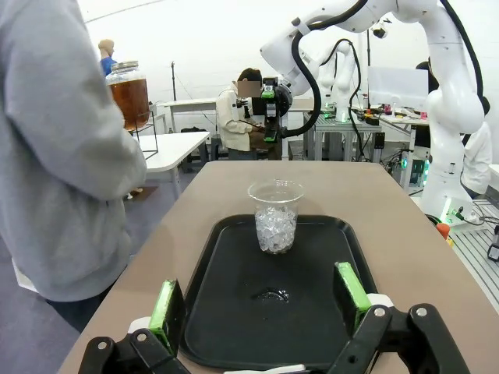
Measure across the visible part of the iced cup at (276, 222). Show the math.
Actual span ≈ 12.6 cm
Opposite edges: (276, 180), (276, 253)
Apparent span = 253 - 180 = 73 px
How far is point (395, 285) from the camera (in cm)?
37.5
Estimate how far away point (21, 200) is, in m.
0.329
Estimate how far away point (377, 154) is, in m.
2.324
